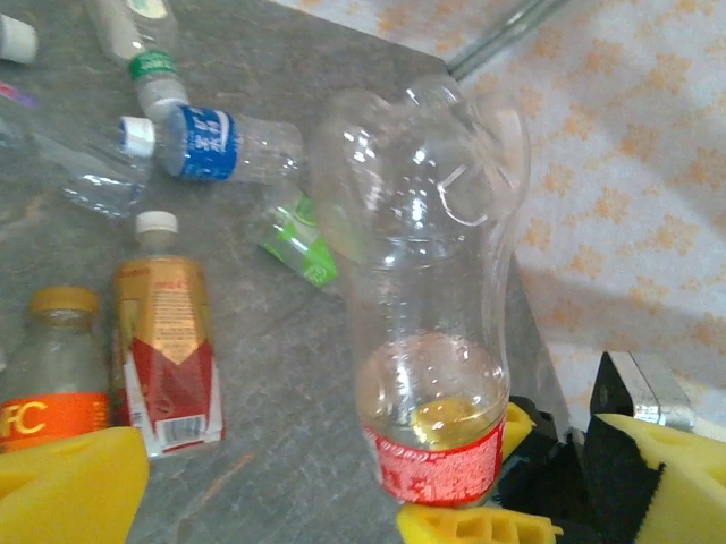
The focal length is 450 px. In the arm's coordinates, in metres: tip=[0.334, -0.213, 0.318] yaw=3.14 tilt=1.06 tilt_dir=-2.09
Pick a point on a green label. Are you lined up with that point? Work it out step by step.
Green label: pixel (157, 61)
Where the gripper would land, going straight down: (82, 456)
Error right in the picture ≈ -0.020 m, ignoring height (the point only appears right of the landing spot because of the viewpoint)
Error up in the picture ≈ 0.314 m
Picture right, in the arm's axes = (cos(yaw), sin(yaw)) = (cos(3.14), sin(3.14)) = (-1.000, 0.002)
Picture up, in the arm's axes = (-sin(yaw), cos(yaw)) = (-0.002, -1.000)
Move = error right × picture right + error up × picture up = -0.020 × (-1.000, 0.002) + 0.314 × (-0.002, -1.000) = (0.019, -0.314) m
Goal = tip + move = (0.334, -0.213) + (0.019, -0.314) = (0.353, -0.527) m
Distance to move = √(0.019² + (-0.314)²) = 0.315 m
Lined up (within 0.02 m)? 0.315 ≥ 0.02, so no
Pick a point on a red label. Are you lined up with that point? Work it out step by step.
Red label: pixel (455, 476)
Where the gripper would land, going straight down: (82, 456)
Error right in the picture ≈ 0.087 m
Error up in the picture ≈ -0.010 m
Picture right, in the arm's axes = (cos(yaw), sin(yaw)) = (cos(3.14), sin(3.14)) = (-1.000, 0.002)
Picture up, in the arm's axes = (-sin(yaw), cos(yaw)) = (-0.002, -1.000)
Move = error right × picture right + error up × picture up = 0.087 × (-1.000, 0.002) + (-0.010) × (-0.002, -1.000) = (-0.087, 0.010) m
Goal = tip + move = (0.334, -0.213) + (-0.087, 0.010) = (0.247, -0.203) m
Distance to move = √((-0.087)² + 0.010²) = 0.088 m
Lined up (within 0.02 m)? 0.088 ≥ 0.02, so no
